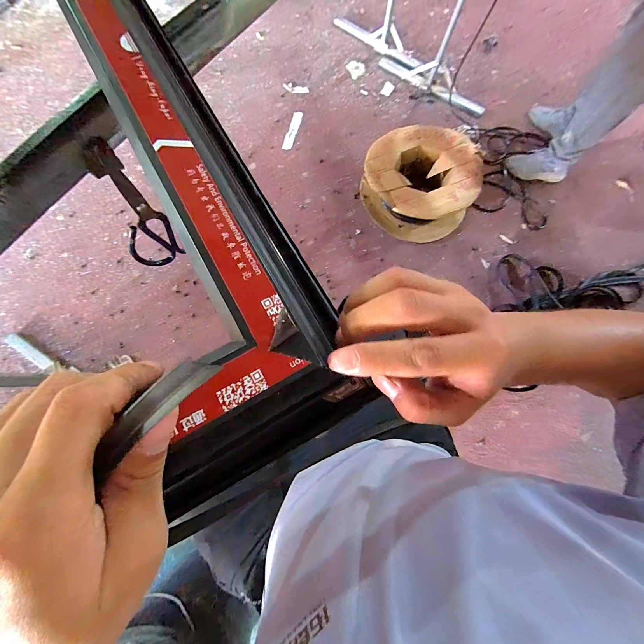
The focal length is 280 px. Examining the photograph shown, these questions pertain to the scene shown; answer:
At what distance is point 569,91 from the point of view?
1546 millimetres

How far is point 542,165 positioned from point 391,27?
112.9cm

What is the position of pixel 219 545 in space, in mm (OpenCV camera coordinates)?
(-187, 406, 512)

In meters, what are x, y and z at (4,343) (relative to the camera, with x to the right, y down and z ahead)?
(-1.262, 0.084, 1.120)

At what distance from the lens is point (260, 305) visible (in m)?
0.157

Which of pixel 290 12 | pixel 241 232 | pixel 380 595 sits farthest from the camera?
pixel 290 12

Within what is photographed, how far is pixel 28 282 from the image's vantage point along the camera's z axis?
3.872 feet

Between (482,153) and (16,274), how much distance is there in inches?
79.90

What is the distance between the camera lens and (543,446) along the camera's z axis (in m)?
1.084

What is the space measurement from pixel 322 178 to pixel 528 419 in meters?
1.363

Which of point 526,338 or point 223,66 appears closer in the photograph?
point 526,338

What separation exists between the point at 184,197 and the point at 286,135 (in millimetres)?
1508

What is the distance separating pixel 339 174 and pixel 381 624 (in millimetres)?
1482

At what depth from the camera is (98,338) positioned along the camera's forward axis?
3.679 feet

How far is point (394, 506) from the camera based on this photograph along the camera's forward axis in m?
0.260

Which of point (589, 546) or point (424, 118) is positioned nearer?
point (589, 546)

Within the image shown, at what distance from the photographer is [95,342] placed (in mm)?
1121

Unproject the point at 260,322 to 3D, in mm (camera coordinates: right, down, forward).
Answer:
(-34, 0, 155)

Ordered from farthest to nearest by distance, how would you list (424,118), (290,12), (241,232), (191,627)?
1. (290,12)
2. (424,118)
3. (191,627)
4. (241,232)

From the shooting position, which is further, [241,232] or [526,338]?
[526,338]

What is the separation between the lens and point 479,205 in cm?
129.7

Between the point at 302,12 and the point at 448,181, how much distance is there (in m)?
1.441

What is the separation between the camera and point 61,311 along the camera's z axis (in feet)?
3.786
